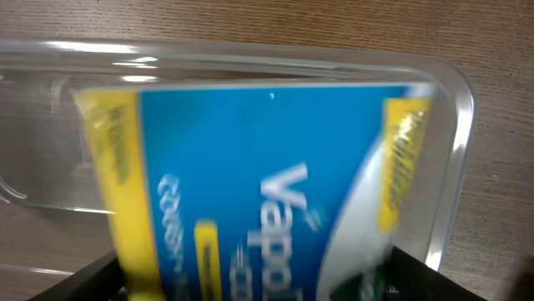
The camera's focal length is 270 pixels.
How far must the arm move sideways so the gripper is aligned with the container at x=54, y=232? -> Left 183 mm.
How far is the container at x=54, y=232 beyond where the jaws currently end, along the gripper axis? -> ~109 mm.
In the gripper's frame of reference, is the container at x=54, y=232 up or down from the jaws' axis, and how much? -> Down 92 mm.
